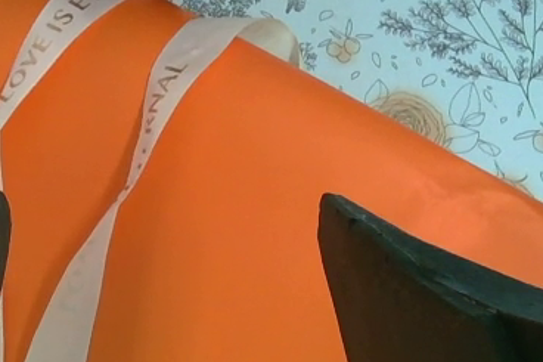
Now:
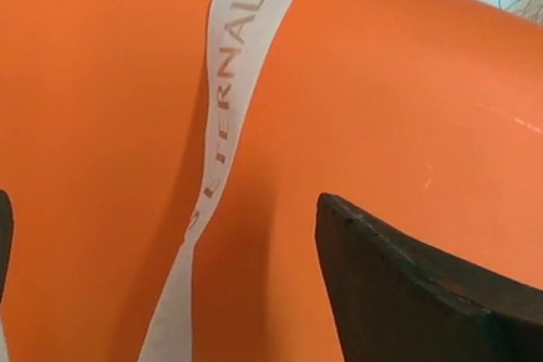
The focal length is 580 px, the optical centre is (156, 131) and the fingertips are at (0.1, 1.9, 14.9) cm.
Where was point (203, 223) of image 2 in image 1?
[119, 203]
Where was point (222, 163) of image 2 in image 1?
[138, 168]
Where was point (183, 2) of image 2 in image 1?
[135, 62]
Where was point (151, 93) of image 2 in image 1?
[102, 119]
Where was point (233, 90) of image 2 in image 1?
[155, 121]
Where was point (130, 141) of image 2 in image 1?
[82, 148]
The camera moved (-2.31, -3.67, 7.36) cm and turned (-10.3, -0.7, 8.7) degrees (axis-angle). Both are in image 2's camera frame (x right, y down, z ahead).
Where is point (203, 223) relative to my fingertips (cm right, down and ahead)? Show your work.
In image 1: (119, 203)
Lens distortion: small
Without the rotation = (119, 203) rotated by (10.3, 0.7, -8.7) degrees = (130, 103)
Parallax in y = 103 − 223 = -120 px
Pixels from centre = 103 − 131 = -28 px
Depth = (focal length × move down − pixels from centre × move ahead) / parallax = (580 × (-3.67) − (-28) × 7.36) / (-120) = (-2128.6 − (-206.08)) / (-120) = -1922.52 / (-120) = 16.0 cm
Right of the camera = (x − centre x) × depth / focal length = (203 − 156) × 16.0 / 580 = 1.3 cm
Down from the camera = (y − centre y) × depth / focal length = (223 − 131) × 16.0 / 580 = 2.5 cm
From the fingertips = (right, down, depth) − fingertips = (1.3, 2.5, 16.0) − (0.1, 1.9, 14.9) = (1.2, 0.6, 1.1) cm
Between the fingers? maybe
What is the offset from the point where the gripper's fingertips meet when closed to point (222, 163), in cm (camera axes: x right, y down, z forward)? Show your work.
In image 1: (138, 168)
Lens distortion: small
Without the rotation = (138, 168) rotated by (10.3, 0.7, -8.7) degrees = (143, 66)
Parallax in y = 66 − 163 = -97 px
Pixels from centre = 66 − 131 = -65 px
Depth = (focal length × move down − pixels from centre × move ahead) / parallax = (580 × (-3.67) − (-65) × 7.36) / (-97) = (-2128.6 − (-478.4)) / (-97) = -1650.2 / (-97) = 17.0 cm
Right of the camera = (x − centre x) × depth / focal length = (222 − 156) × 17.0 / 580 = 1.9 cm
Down from the camera = (y − centre y) × depth / focal length = (163 − 131) × 17.0 / 580 = 0.9 cm
From the fingertips = (right, down, depth) − fingertips = (1.9, 0.9, 17.0) − (0.1, 1.9, 14.9) = (1.8, -1.0, 2.1) cm
Between the fingers? no
